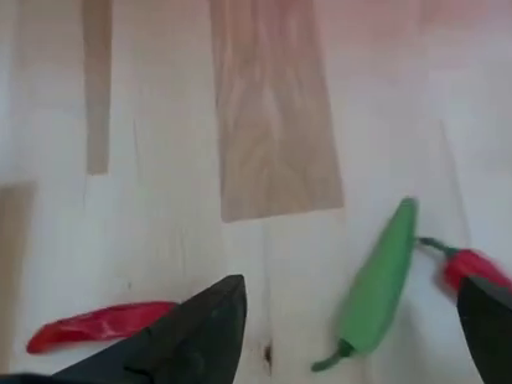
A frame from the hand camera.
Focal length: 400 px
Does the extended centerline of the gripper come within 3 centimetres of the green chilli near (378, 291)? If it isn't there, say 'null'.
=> yes
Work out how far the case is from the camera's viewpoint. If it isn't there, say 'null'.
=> null
